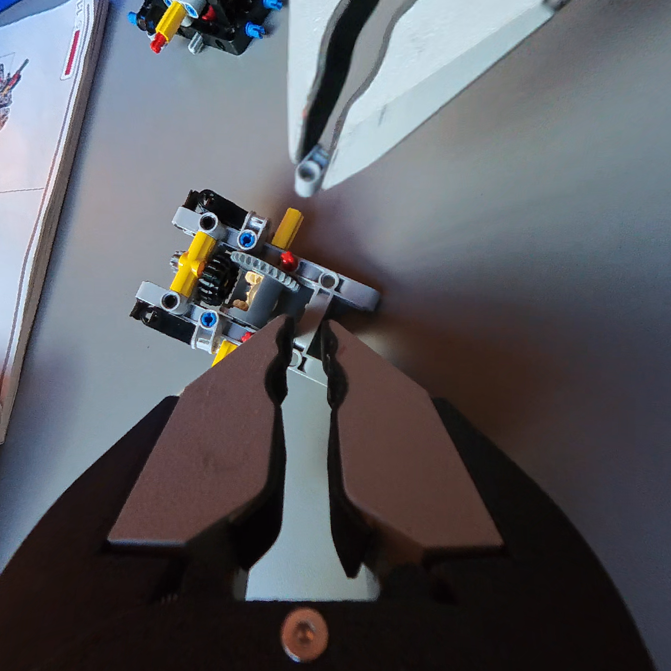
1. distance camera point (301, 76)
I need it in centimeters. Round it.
11 cm
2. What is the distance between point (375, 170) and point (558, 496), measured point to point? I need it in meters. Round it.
0.14 m
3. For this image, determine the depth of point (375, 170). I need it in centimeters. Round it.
17 cm
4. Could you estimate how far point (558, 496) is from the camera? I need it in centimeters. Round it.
12 cm
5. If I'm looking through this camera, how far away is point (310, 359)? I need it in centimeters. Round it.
14 cm
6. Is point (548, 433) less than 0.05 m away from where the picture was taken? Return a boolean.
False
